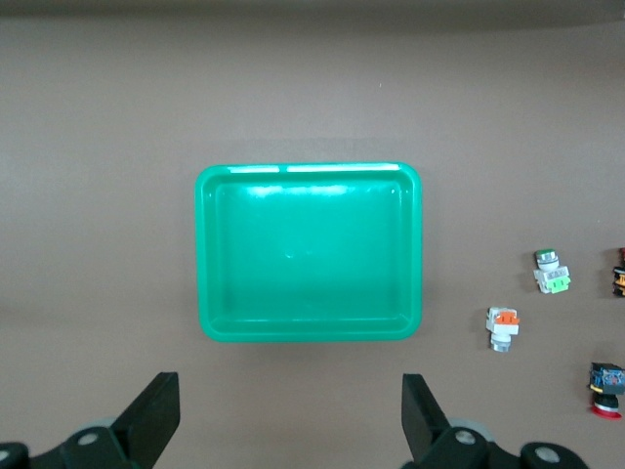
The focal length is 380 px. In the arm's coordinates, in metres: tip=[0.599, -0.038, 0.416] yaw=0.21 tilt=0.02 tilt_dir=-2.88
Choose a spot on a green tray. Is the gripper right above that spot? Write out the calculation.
Green tray: pixel (309, 248)
Going straight down, the gripper lands at: (314, 254)
Gap right in the image ≈ -0.008 m
Gap up in the image ≈ 0.010 m
Image right, in the arm's axes = (cos(yaw), sin(yaw)) = (cos(0.21), sin(0.21)) = (0.978, 0.208)
Image up, in the arm's axes = (-sin(yaw), cos(yaw)) = (-0.208, 0.978)
Move = gap right * image right + gap up * image up = -0.008 * (0.978, 0.208) + 0.010 * (-0.208, 0.978) = (-0.010, 0.008) m
Target = tip + move = (0.599, -0.038) + (-0.010, 0.008) = (0.589, -0.030) m
Distance to move = sqrt((-0.010)^2 + 0.008^2) = 0.013 m
Lined up (within 0.02 m)? 0.013 < 0.02, so yes
